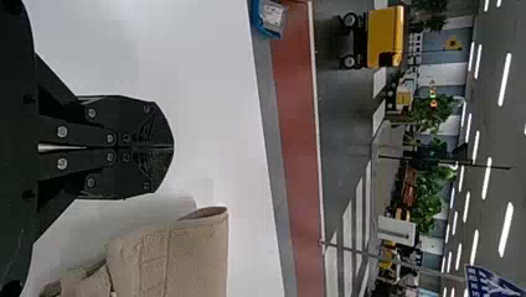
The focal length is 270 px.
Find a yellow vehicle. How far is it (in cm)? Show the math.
Pixel: (377, 27)
Edge pixels: (354, 37), (403, 37)
Size in the image = 403 - 354 = 49 px
Real size ≈ 64.5 cm
Distance from the camera = focal length · real size / size in the image = 270 · 64.5 / 49 = 355.4 cm
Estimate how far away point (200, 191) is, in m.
0.371
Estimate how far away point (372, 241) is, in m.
6.998
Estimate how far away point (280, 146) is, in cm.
244.3
